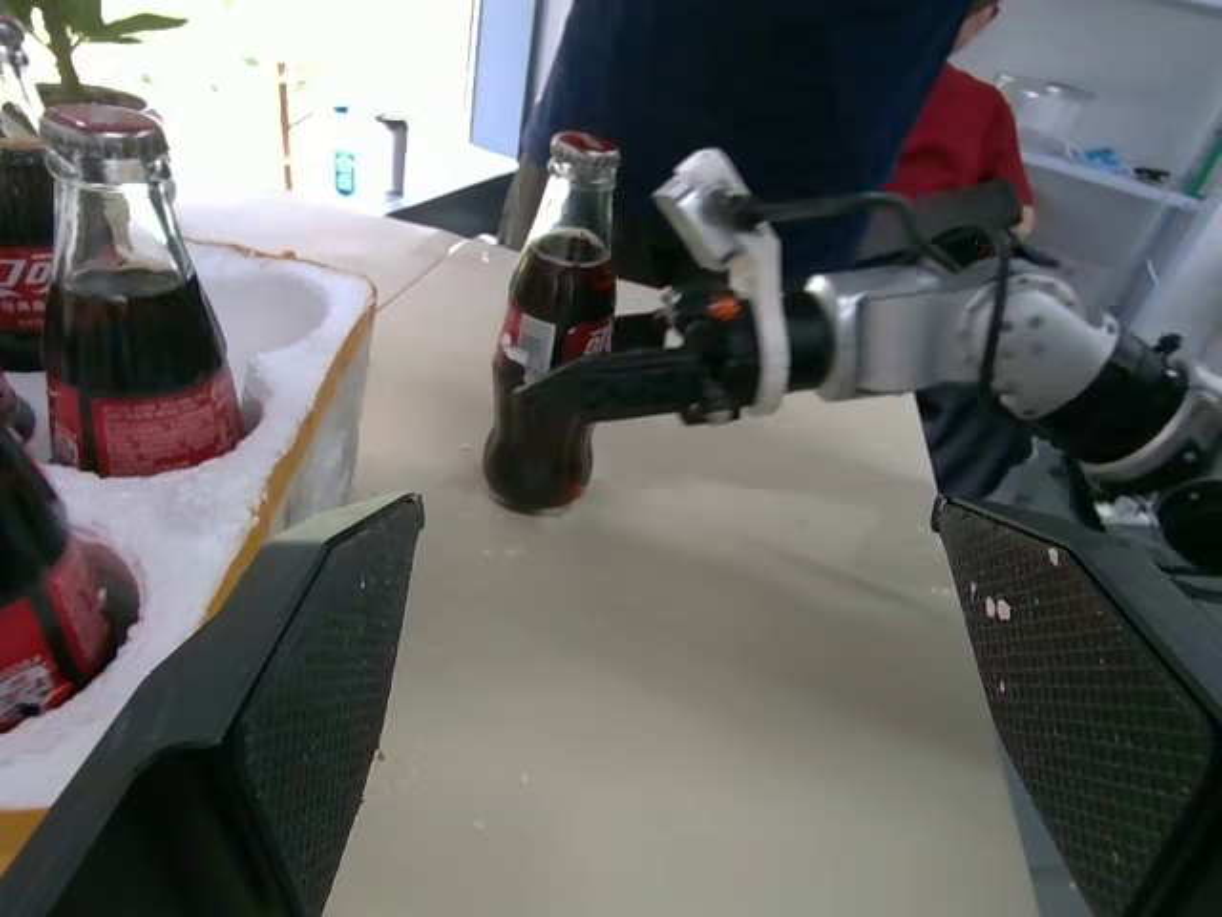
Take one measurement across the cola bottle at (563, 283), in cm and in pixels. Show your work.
True size ≈ 17.8 cm
Edge pixels: (527, 513), (587, 133)
Apparent size = sqrt((587 - 527)^2 + (513 - 133)^2) = 385 px
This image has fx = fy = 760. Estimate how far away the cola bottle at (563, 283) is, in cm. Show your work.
Depth = focal length * true size / apparent size = 760 * 17.8 / 385 = 35.1 cm
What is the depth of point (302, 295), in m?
0.319
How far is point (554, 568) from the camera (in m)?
0.353
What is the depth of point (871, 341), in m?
0.345
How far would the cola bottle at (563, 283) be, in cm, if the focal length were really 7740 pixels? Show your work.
Depth = focal length * true size / apparent size = 7740 * 17.8 / 385 = 357.8 cm
